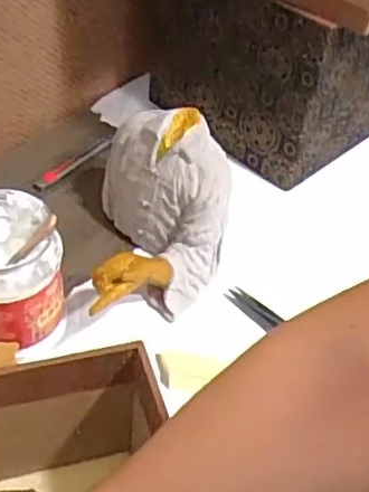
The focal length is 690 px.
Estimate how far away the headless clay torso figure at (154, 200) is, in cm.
73.6
